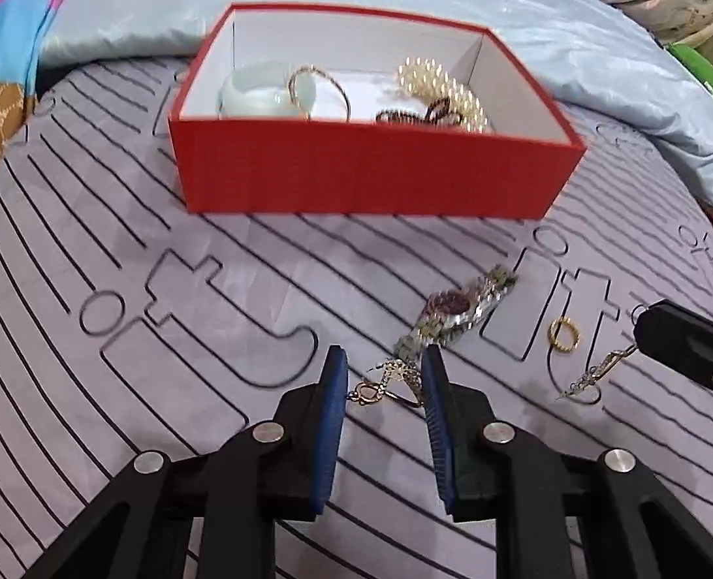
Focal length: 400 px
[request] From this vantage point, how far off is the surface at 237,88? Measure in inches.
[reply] about 10.7 inches
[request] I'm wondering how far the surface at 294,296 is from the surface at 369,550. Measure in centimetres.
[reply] about 12.3 centimetres
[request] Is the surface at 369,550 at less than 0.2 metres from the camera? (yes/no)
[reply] yes
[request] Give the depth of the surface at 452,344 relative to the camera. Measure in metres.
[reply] about 0.194 metres
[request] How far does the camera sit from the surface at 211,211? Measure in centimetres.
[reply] about 21.4 centimetres
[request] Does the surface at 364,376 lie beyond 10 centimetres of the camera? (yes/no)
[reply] yes
